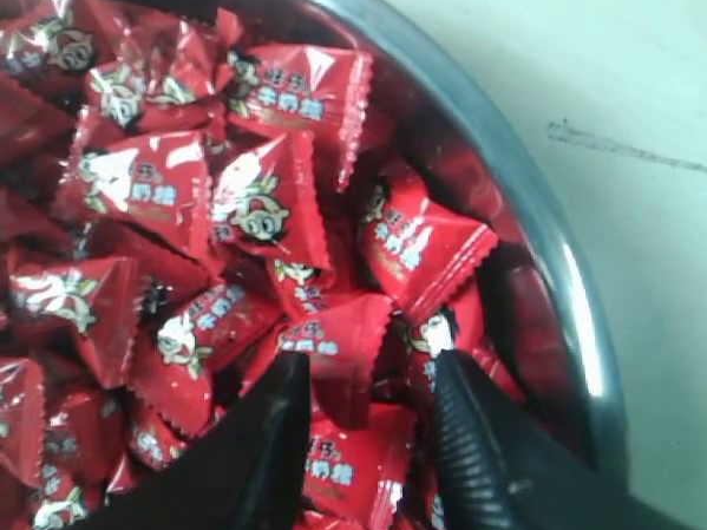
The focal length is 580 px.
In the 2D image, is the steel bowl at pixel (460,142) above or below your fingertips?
Above
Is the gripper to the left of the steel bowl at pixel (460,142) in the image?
Yes
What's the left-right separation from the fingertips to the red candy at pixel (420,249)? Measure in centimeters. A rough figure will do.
1 centimeter right
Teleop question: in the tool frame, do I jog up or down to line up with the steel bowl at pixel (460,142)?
Up
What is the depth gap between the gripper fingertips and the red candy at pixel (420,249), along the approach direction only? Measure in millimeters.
21 millimeters
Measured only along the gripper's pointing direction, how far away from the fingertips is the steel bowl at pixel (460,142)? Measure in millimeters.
15 millimeters
